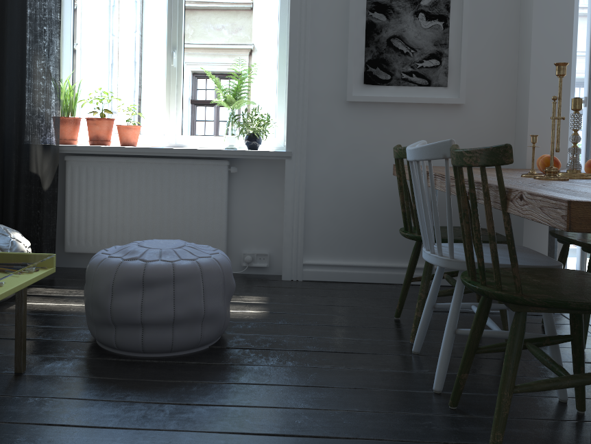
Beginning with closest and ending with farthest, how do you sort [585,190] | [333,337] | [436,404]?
[585,190] → [436,404] → [333,337]

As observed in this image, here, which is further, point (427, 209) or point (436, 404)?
point (427, 209)

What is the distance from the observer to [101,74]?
401cm

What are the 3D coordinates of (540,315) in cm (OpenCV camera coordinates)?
(121, 46, 309)

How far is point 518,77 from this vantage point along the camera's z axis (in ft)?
11.5

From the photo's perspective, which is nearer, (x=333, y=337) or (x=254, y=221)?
(x=333, y=337)

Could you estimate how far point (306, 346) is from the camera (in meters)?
2.48

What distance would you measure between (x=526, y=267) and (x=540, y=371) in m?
0.53

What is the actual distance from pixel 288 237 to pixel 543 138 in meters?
1.54

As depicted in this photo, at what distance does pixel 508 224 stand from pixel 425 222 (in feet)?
1.98

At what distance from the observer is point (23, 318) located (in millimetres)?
2073

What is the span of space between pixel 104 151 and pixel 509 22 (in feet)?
8.23

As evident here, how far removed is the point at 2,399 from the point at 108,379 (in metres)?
0.33

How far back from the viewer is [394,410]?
1.94 metres

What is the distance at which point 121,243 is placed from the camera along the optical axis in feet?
12.1

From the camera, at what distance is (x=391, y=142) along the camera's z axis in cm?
357

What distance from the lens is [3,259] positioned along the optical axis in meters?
7.97

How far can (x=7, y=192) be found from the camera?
346 cm

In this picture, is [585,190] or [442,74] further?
[442,74]

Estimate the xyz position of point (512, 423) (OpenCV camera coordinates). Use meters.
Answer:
(0.64, 0.59, 1.88)

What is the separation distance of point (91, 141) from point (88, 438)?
96.7 inches

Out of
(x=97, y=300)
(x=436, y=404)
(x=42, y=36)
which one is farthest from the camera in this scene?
(x=42, y=36)

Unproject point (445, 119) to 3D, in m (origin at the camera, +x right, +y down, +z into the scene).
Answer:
(0.89, -0.60, 3.55)
